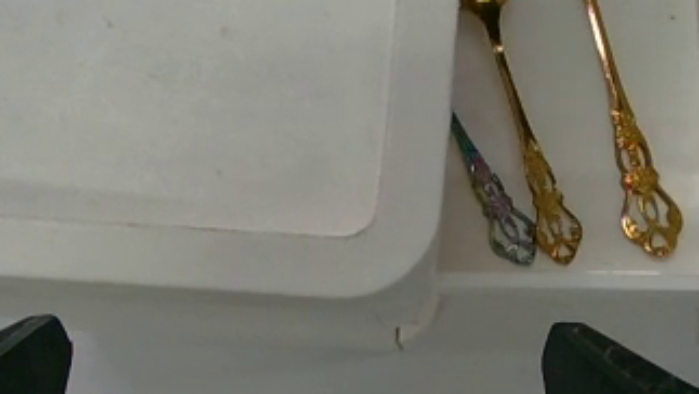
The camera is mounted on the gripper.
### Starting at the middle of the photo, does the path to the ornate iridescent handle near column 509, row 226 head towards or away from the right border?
towards

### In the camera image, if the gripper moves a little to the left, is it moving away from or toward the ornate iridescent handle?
away from

